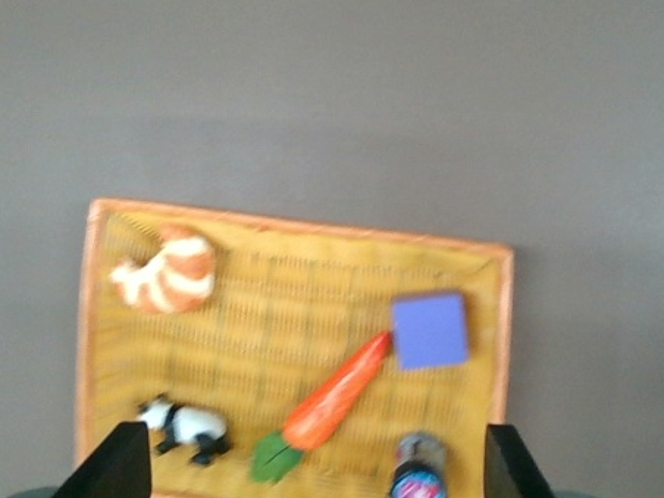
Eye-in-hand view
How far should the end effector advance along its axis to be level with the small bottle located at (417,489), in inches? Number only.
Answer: 12.1
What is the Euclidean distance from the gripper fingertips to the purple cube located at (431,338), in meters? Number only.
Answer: 0.348
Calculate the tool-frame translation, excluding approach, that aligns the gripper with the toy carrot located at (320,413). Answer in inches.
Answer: left 0.8, down 5.2
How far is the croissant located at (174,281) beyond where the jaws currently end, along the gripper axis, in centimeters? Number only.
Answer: 38.0
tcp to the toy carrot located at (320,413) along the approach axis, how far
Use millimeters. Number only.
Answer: 367
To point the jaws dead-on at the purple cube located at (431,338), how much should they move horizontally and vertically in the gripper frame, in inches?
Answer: right 3.1, down 2.0
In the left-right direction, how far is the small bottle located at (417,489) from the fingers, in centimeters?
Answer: right 6.5
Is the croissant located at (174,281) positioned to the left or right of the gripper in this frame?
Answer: left
